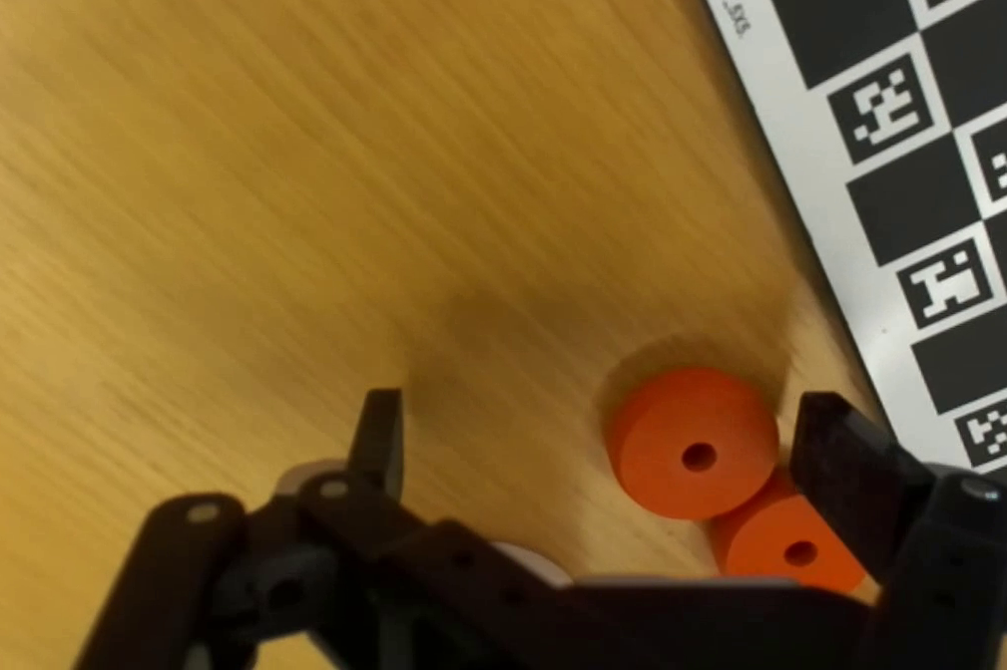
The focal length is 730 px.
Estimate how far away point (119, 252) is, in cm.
15.4
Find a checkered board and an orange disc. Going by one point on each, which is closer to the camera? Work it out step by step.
Checkered board: at (914, 55), depth ≈ 13.0 cm
Orange disc: at (693, 434), depth ≈ 15.9 cm
Compare the depths: 13.0 < 15.9
Answer: checkered board
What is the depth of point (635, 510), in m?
0.18
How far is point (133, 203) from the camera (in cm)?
15.0
